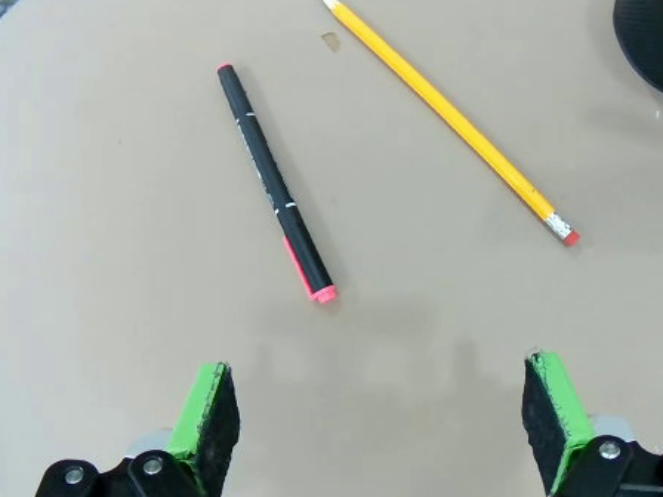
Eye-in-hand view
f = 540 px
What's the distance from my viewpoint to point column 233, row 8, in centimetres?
That's 27.8 cm.
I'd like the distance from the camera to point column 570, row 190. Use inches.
The depth is 9.3 in.
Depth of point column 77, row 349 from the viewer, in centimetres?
It's about 28.2 cm away.
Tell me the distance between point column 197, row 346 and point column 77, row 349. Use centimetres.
About 7.9 cm, straight-line.
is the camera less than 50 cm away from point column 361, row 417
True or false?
True.
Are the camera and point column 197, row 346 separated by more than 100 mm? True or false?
True.
